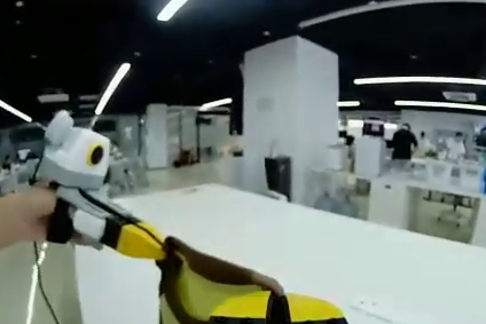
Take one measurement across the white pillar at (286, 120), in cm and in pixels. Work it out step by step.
Physical span ≈ 143.4 cm
Edges: (243, 120), (338, 120)
Apparent span = 338 − 243 = 95 px
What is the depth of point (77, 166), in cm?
19.3
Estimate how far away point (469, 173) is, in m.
1.788
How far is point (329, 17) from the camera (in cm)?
245.1
